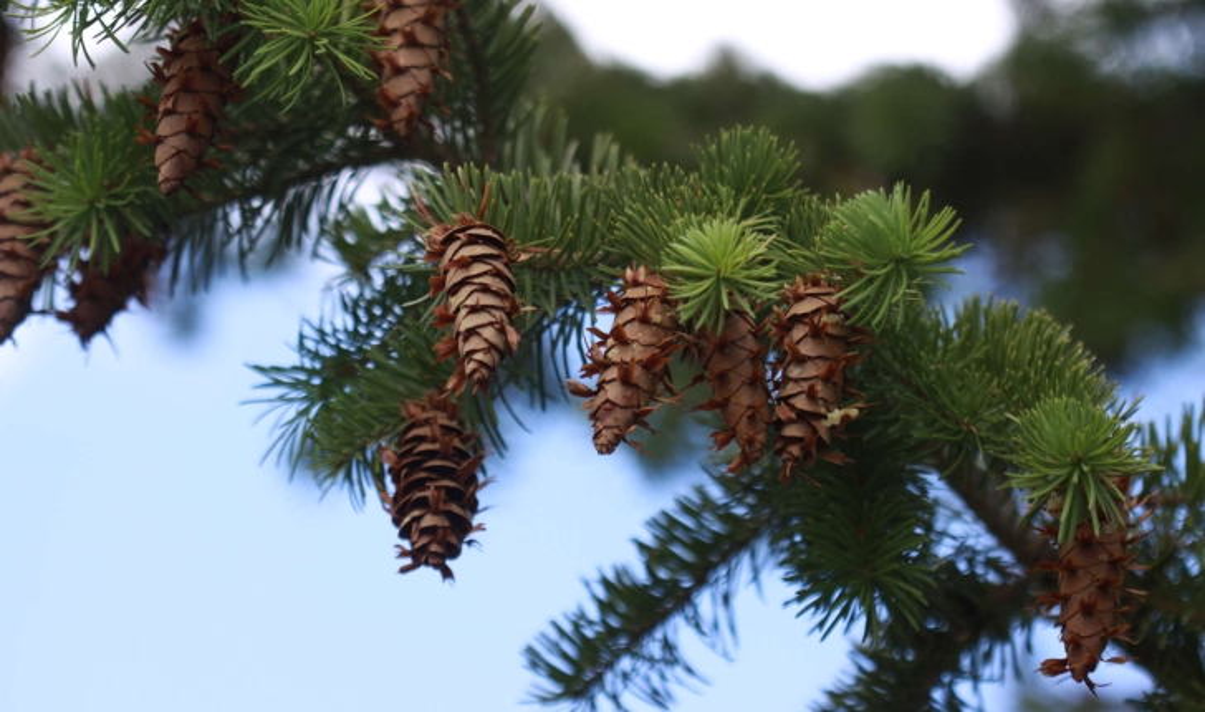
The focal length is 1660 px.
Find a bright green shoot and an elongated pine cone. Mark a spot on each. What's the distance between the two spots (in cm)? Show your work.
Bright green shoot: at (719, 269), depth ≈ 47.4 cm
Elongated pine cone: at (1089, 590), depth ≈ 49.0 cm
Difference across the image ≈ 14.5 cm
Depth difference = 49.0 - 47.4 = 1.6 cm
Straight-line distance = sqrt(difference across the image^2 + depth difference^2) = sqrt(14.5^2 + 1.6^2) = 14.6 cm
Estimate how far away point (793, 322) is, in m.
0.499
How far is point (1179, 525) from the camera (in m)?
0.580
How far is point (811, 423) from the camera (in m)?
0.495
